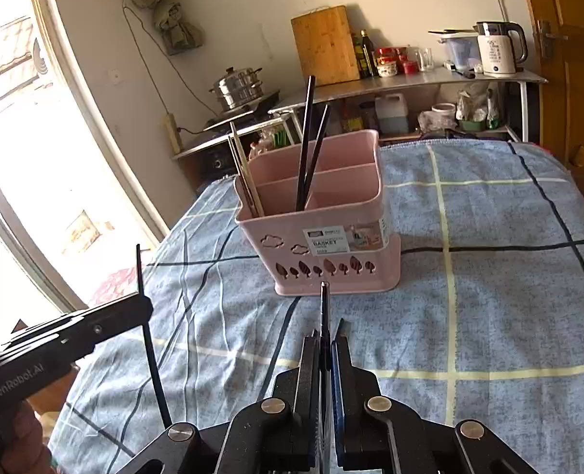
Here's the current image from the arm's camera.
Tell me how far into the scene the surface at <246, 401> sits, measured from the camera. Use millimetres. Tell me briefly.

The surface at <246, 401> lies at roughly 249 millimeters from the camera.

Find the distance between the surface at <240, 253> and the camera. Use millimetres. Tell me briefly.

The surface at <240, 253> has a depth from the camera of 453 millimeters.

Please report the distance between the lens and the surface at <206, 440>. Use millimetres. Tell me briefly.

The range from the camera to the surface at <206, 440> is 65 millimeters.

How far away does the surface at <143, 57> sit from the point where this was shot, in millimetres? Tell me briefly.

The surface at <143, 57> appears at a camera distance of 1301 millimeters.

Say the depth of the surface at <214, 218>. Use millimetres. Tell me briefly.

The z-distance from the camera to the surface at <214, 218> is 593 millimeters.

